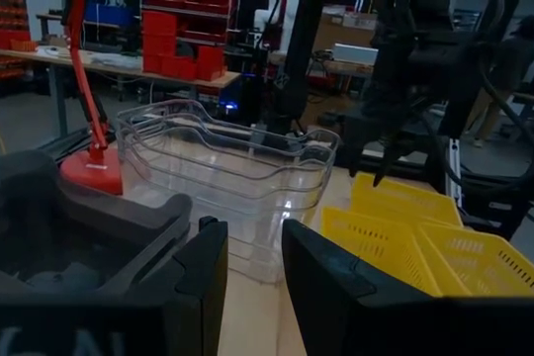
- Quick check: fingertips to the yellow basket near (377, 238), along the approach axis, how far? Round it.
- About 28 cm, forward only.
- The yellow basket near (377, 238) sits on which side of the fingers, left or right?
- Right, as far as I can tell.
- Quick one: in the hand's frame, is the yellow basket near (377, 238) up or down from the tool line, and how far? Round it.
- Move 17 cm down.
